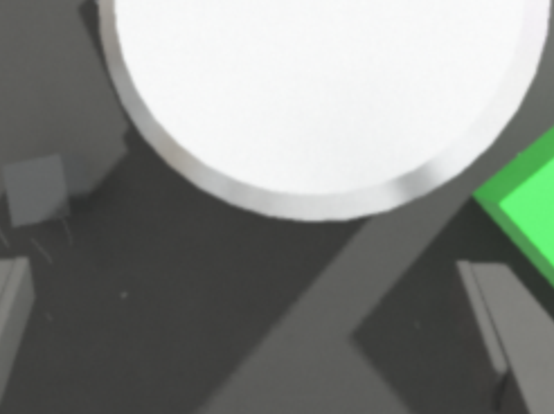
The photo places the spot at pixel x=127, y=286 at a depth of 0.24m.
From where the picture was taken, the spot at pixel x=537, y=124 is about 0.22m away.
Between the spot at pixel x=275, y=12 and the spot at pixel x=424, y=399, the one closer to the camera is the spot at pixel x=275, y=12.
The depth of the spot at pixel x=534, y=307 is 0.11m.
